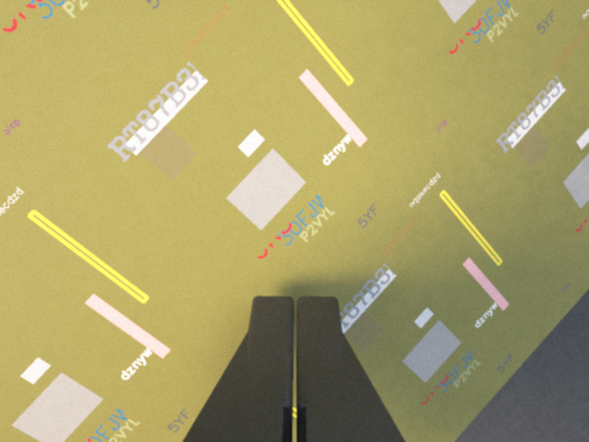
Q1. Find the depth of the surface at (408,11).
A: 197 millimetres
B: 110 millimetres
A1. B

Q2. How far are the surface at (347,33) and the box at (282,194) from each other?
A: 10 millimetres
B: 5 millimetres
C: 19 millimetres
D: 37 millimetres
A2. D

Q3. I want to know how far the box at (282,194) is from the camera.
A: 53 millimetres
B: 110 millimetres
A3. B

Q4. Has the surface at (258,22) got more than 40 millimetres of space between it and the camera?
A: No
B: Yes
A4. B

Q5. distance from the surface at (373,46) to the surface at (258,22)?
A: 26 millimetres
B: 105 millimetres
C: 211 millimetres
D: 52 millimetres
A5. A

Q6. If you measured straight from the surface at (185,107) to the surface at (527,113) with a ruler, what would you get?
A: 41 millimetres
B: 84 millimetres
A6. B

